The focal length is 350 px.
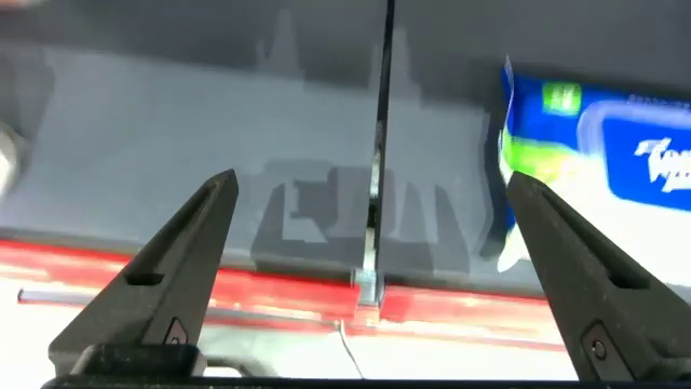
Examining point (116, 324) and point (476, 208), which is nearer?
point (116, 324)

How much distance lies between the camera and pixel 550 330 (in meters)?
0.238

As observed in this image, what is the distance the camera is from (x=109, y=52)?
0.262 meters

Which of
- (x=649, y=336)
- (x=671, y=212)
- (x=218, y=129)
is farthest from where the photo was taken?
(x=218, y=129)

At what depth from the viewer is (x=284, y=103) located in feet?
0.848

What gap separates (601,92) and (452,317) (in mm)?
176

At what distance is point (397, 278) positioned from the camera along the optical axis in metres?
0.227

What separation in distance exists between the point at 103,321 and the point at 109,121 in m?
0.228

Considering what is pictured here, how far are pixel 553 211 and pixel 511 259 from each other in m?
0.121

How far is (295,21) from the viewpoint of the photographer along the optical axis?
0.930 ft

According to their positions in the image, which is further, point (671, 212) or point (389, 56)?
point (389, 56)

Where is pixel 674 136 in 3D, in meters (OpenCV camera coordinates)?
(0.194, -0.034, 0.206)

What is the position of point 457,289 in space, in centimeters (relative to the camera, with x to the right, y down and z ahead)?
(7.3, 6.2, 22.9)

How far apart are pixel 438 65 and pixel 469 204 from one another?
115 mm

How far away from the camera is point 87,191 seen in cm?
22.9

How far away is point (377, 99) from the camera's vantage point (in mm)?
265

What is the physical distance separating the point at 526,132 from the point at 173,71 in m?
0.252

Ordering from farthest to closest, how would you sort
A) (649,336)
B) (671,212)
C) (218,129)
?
1. (218,129)
2. (671,212)
3. (649,336)

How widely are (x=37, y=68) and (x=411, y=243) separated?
0.297 metres

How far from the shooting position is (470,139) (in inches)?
10.12

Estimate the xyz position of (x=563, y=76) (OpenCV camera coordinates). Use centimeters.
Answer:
(17.8, -9.6, 28.4)

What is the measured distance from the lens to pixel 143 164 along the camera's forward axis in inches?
9.33

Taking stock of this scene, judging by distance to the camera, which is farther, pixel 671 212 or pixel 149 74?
pixel 149 74
